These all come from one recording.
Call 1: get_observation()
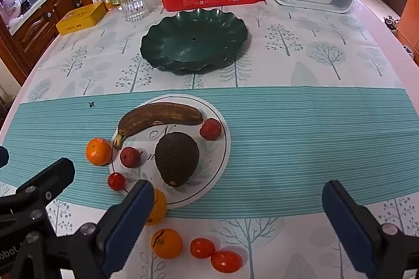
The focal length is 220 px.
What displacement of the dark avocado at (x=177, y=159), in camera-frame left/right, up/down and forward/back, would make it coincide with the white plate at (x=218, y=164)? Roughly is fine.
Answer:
2 inches to the right, then 1 inch down, then 2 inches forward
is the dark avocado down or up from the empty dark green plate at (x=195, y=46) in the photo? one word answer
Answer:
down
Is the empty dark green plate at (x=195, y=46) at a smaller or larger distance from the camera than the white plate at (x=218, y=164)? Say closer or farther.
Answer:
farther
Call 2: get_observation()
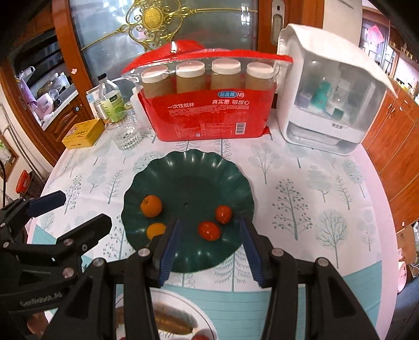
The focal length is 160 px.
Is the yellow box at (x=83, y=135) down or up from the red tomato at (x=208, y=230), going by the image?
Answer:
up
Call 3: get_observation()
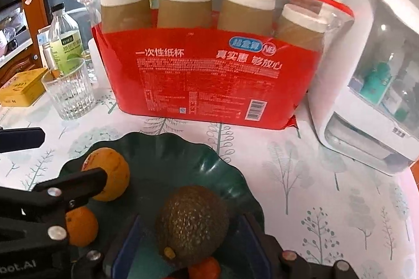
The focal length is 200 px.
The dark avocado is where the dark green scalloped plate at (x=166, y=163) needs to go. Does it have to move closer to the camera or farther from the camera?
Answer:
closer
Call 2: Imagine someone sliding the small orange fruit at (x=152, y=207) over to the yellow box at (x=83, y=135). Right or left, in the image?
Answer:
left
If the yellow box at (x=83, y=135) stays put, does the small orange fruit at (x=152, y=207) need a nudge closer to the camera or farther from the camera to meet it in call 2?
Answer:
farther
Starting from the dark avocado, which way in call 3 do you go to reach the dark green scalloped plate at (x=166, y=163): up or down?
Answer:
up
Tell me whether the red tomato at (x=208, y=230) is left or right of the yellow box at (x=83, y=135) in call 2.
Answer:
right
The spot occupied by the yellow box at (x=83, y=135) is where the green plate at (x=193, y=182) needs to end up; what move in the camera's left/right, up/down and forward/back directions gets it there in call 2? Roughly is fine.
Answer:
15 inches to the left, then 6 inches up, then 3 inches forward
